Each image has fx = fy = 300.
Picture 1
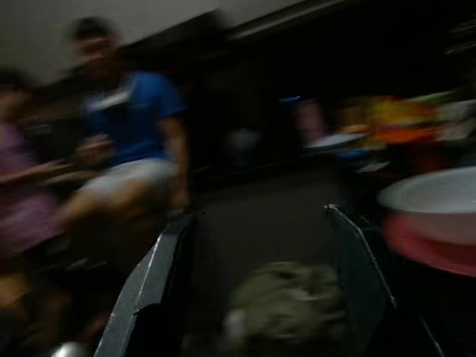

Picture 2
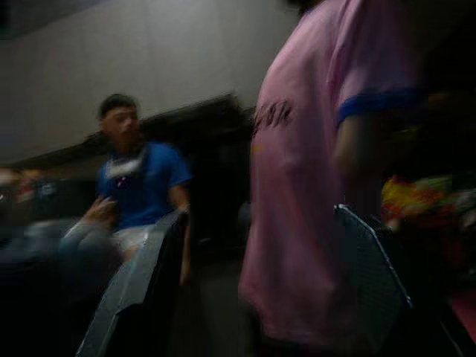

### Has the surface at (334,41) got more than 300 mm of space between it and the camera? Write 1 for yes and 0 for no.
1

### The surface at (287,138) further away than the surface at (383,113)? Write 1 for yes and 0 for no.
1

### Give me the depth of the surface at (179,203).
about 1303 mm

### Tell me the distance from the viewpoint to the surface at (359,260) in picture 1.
about 84 mm

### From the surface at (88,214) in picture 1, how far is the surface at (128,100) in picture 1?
about 481 mm

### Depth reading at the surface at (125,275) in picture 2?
about 75 mm

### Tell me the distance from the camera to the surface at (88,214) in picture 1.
about 964 mm

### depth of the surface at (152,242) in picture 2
about 85 mm

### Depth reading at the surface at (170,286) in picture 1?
about 73 mm

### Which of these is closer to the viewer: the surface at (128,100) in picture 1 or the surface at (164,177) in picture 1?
the surface at (164,177) in picture 1

